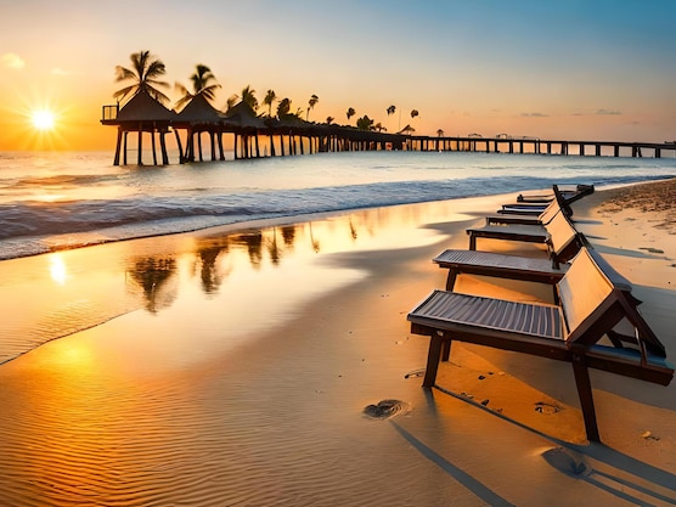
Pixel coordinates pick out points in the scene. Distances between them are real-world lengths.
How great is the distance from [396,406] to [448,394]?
386 mm

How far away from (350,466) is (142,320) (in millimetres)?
3345

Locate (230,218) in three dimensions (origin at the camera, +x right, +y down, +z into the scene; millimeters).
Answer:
(-3115, -1023, 15343)

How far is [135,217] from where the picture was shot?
15.0m

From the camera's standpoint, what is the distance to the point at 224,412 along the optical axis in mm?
3293

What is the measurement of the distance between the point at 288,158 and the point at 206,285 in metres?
74.3

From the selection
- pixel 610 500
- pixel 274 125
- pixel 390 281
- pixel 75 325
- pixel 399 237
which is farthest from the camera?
pixel 274 125

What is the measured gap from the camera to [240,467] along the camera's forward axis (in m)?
2.69

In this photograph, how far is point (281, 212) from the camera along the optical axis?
16.9 metres

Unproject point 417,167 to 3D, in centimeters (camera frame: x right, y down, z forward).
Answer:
(947, -1026, 6231)

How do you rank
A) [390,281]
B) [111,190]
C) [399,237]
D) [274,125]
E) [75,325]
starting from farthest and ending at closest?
[274,125]
[111,190]
[399,237]
[390,281]
[75,325]

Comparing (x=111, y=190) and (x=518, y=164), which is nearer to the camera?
(x=111, y=190)

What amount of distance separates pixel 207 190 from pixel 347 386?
2519 cm

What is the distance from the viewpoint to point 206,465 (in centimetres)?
272

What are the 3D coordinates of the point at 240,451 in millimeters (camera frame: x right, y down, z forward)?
(-524, 1062, 2835)

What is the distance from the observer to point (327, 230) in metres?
12.0

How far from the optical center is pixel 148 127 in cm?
5114

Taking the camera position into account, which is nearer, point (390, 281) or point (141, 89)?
point (390, 281)

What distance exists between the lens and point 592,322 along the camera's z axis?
2.58 m

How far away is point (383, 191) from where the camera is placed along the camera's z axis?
76.1ft

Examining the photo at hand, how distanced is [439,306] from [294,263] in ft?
15.7

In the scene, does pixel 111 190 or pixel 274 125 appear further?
pixel 274 125

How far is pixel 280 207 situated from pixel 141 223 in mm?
5224
